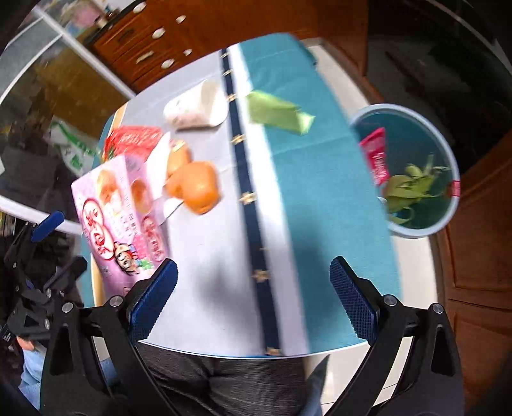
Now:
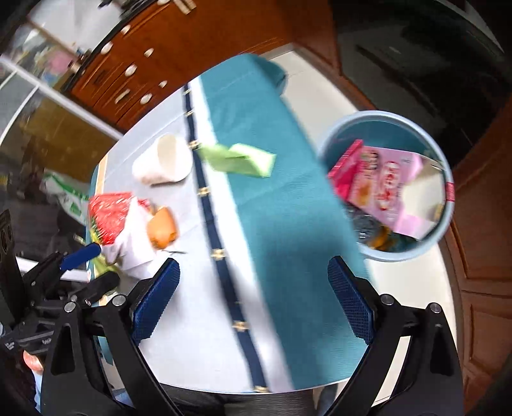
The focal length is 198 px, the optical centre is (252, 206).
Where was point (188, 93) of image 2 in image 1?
[226, 56]
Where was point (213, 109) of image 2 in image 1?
[254, 72]
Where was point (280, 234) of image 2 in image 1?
[314, 185]
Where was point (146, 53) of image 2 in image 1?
[178, 20]
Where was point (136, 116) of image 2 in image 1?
[154, 79]
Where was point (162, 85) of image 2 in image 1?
[186, 53]
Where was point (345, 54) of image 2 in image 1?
[373, 57]
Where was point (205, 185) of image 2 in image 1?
[241, 133]
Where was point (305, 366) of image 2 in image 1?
[324, 326]
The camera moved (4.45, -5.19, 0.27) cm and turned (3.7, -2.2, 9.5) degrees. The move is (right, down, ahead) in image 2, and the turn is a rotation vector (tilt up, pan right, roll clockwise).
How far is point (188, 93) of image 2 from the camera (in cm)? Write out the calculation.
Match in image 1: (226, 56)
Lens distortion: too large to triangulate
Estimated depth ~ 37.1 cm
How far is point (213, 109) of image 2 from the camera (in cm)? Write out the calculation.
Match in image 1: (254, 72)
Lens distortion: too large to triangulate
Estimated depth ~ 31.4 cm
